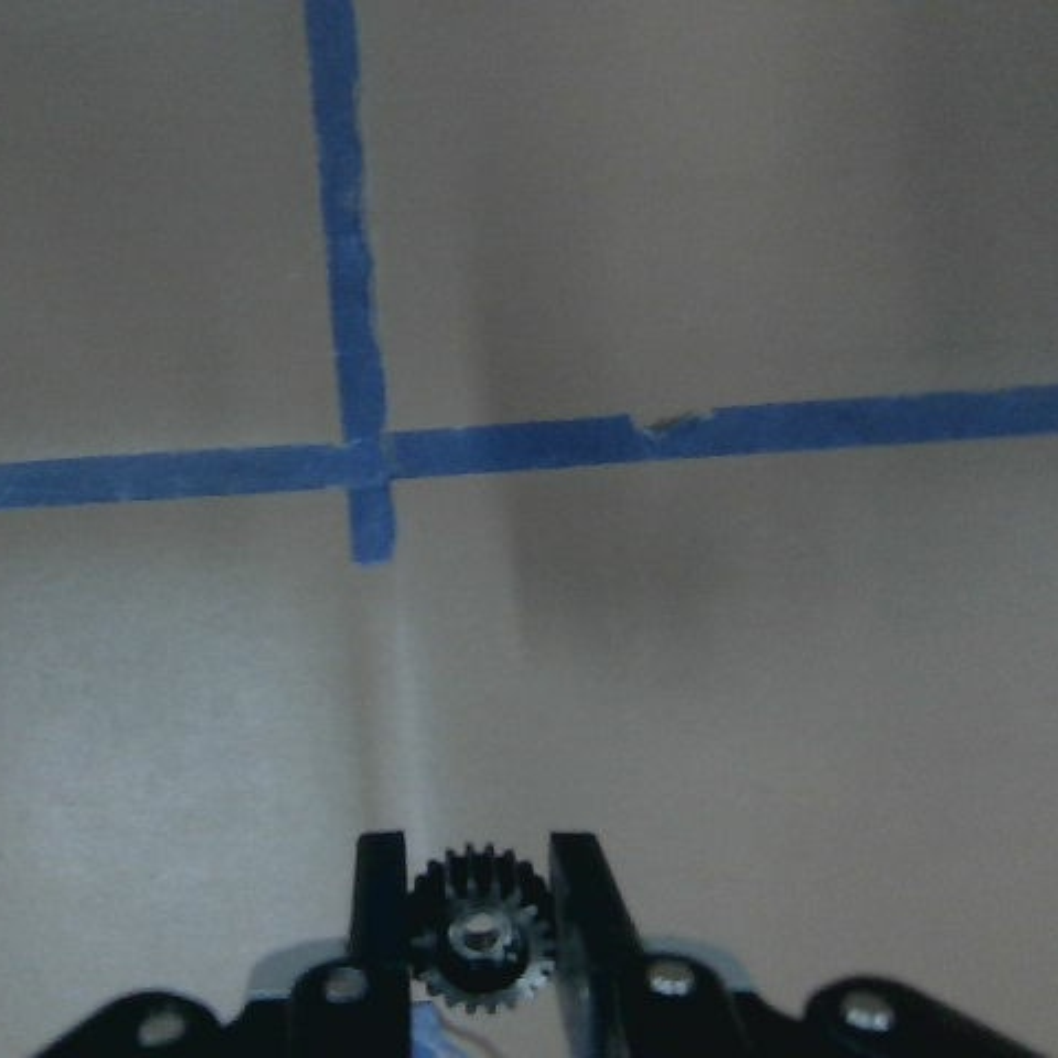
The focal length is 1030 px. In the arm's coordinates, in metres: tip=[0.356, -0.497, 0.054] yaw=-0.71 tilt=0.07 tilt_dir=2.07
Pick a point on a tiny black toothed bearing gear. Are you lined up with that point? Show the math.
Tiny black toothed bearing gear: pixel (481, 909)
Where the gripper would land: (476, 769)
Gap right in the picture ≈ 0.001 m
Gap up in the picture ≈ 0.008 m, ignoring height (the point only appears below the landing spot because of the viewpoint)
Picture right, in the arm's axes = (cos(yaw), sin(yaw)) = (cos(-0.71), sin(-0.71)) = (0.758, -0.652)
Picture up, in the arm's axes = (-sin(yaw), cos(yaw)) = (0.652, 0.758)
Move = gap right · picture right + gap up · picture up = 0.001 · (0.758, -0.652) + 0.008 · (0.652, 0.758) = (0.006, 0.005) m
Goal = tip + move = (0.356, -0.497) + (0.006, 0.005) = (0.362, -0.492) m
Length of the move = √(0.006² + 0.005²) = 0.008 m
Lined up (within 0.02 m)? 0.008 < 0.02, so yes
